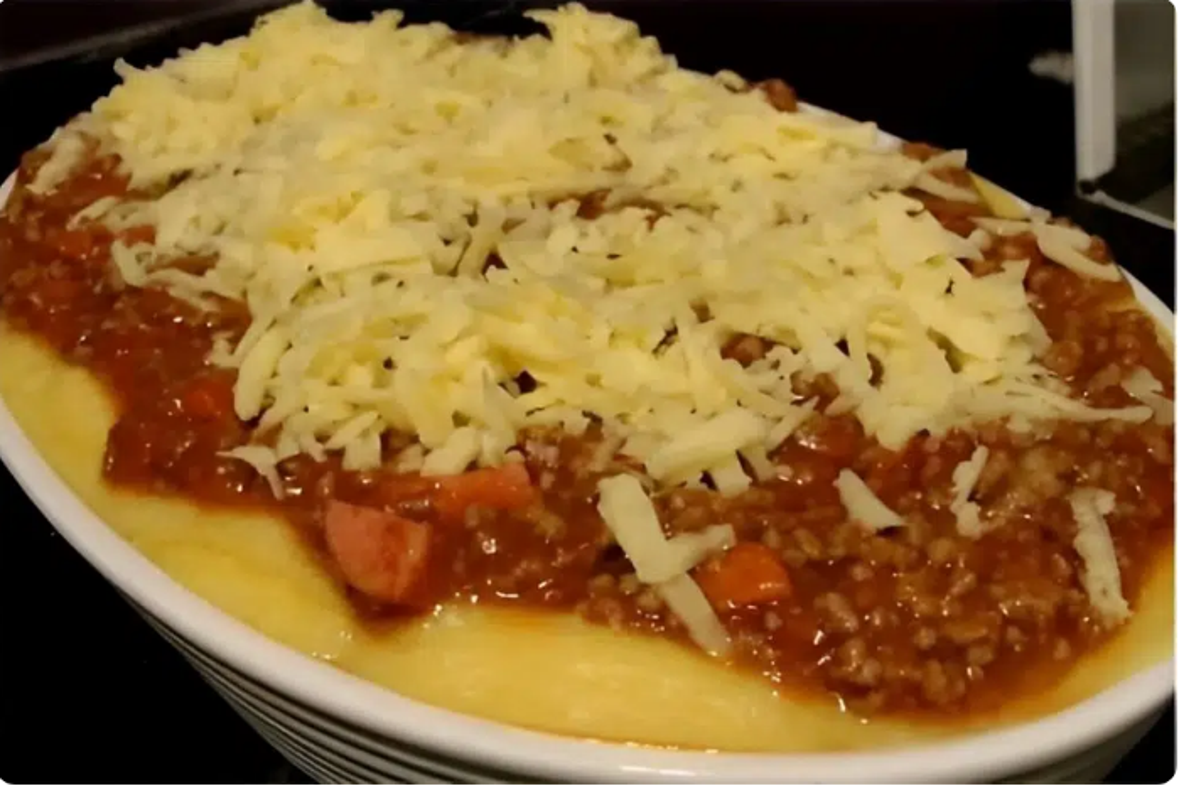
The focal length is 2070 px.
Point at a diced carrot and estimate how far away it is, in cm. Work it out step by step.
Position in the image: (376, 550)
Edge pixels: (326, 512), (419, 581)
Apparent span = sqrt((419 - 326)**2 + (581 - 512)**2) = 116 px
Actual span ~ 2.3 cm
Depth = focal length * actual span / apparent span = 2070 * 2.3 / 116 = 41.0 cm
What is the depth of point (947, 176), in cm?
54.0
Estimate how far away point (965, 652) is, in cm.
39.4
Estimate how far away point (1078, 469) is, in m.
0.431
